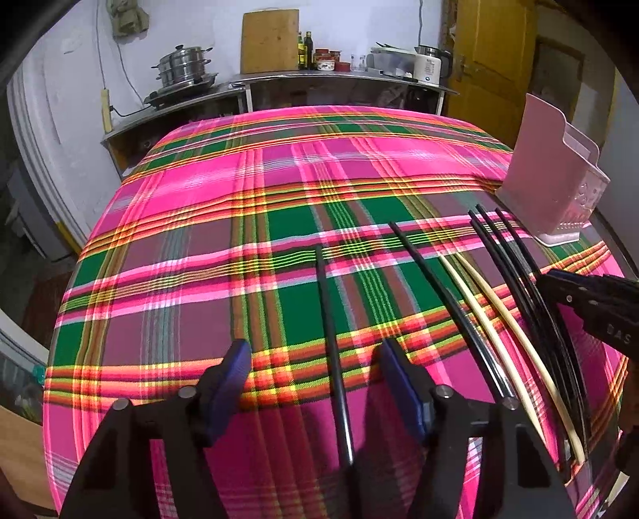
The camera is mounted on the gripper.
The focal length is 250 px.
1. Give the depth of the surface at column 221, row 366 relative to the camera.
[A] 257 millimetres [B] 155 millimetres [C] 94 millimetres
C
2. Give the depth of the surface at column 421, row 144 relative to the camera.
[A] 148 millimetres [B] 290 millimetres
B
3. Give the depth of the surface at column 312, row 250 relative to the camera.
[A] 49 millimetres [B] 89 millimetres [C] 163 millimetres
C
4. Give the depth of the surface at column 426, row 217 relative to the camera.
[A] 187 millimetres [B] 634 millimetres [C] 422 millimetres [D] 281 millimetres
A
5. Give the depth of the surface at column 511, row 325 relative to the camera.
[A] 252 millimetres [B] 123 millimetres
B
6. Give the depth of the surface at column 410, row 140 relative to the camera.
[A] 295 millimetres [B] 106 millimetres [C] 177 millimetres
A
